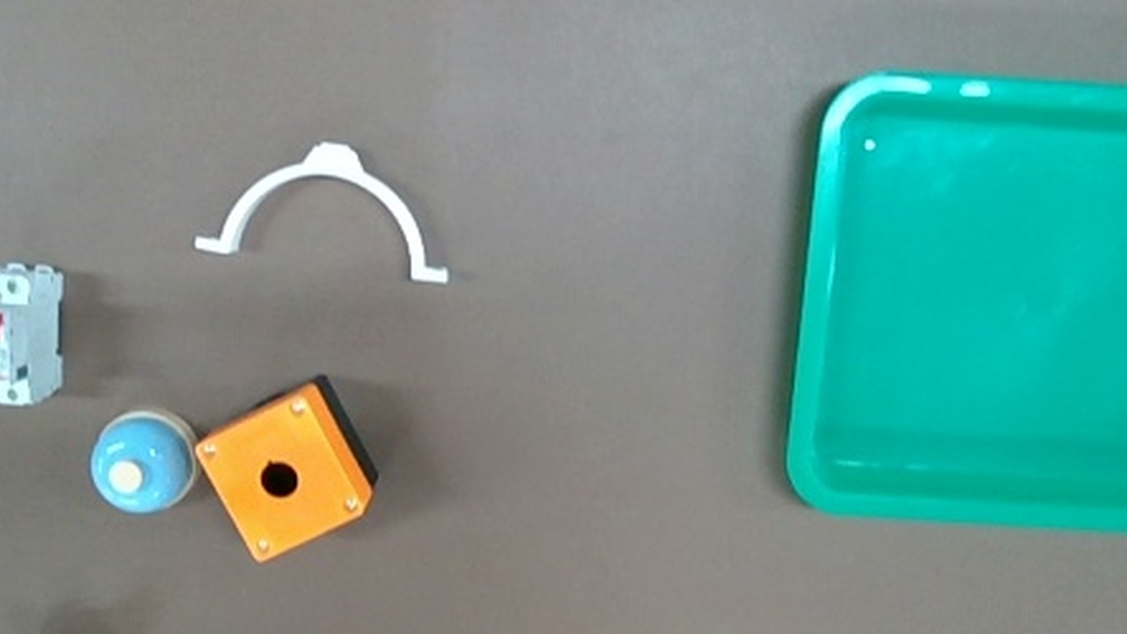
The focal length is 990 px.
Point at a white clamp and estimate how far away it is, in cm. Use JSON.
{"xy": [333, 161], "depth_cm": 58.1}
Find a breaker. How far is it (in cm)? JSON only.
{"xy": [6, 330], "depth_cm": 55.1}
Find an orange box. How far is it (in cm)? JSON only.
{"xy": [293, 475], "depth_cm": 56.7}
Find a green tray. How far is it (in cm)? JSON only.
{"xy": [1059, 330], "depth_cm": 59.9}
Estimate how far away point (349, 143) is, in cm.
59.1
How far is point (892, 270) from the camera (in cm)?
59.7
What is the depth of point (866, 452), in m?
0.61
